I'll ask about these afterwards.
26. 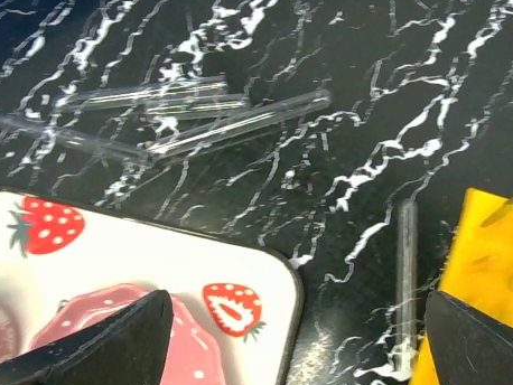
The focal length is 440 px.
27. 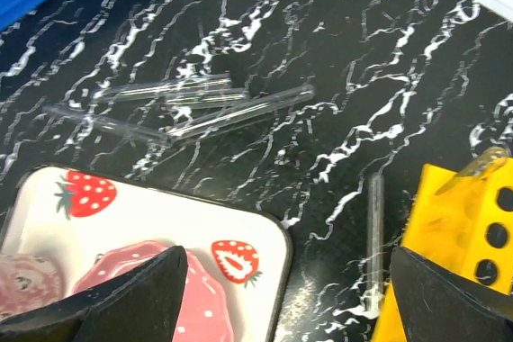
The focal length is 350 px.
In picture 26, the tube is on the left.
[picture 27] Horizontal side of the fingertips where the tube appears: left
